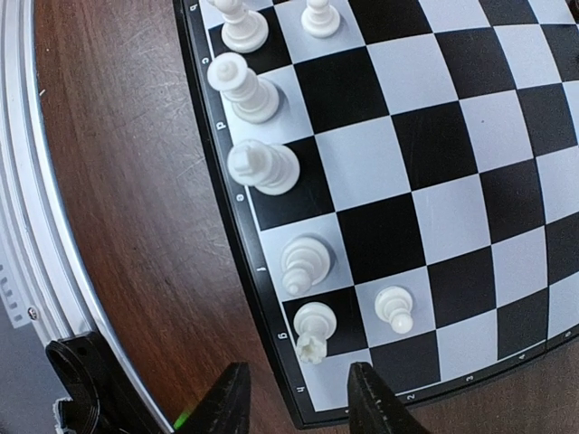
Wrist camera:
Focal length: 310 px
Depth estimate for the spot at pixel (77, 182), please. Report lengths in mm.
153 millimeters

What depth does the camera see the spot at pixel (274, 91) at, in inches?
4.5 inches

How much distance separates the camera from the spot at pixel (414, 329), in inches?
4.8 inches

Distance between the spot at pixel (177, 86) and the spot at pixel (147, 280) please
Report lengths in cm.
10.5 centimeters

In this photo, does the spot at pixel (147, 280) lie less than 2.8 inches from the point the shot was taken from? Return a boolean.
false

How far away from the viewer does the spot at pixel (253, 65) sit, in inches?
4.6 inches

